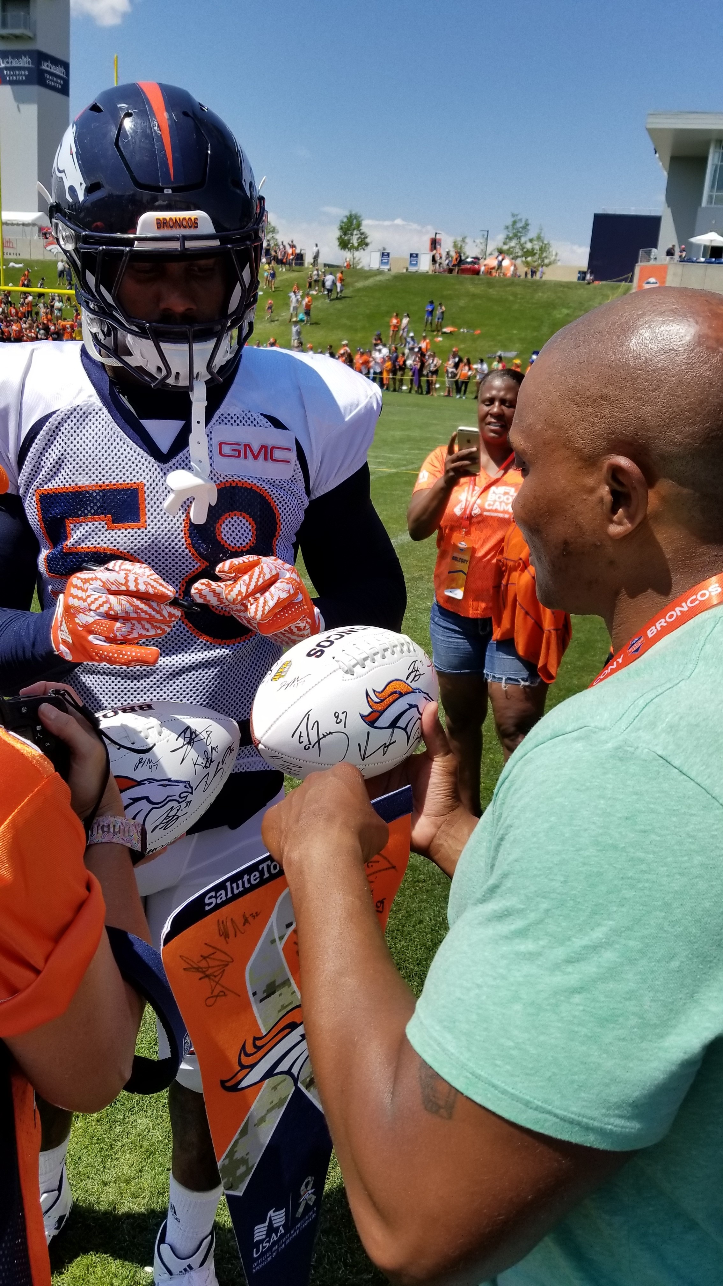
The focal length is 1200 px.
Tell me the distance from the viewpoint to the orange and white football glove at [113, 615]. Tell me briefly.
Depth: 144.2 centimeters.
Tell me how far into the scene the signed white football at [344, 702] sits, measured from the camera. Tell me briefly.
145.5 centimeters, roughly.
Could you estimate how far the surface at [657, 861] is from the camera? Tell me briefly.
Roughly 87.2 centimeters from the viewpoint.
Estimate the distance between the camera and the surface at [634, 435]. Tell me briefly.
The depth is 105.3 centimeters.
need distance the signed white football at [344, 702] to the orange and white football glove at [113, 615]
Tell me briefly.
29.7 centimeters
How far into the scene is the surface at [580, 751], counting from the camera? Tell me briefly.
Around 91.2 centimeters.
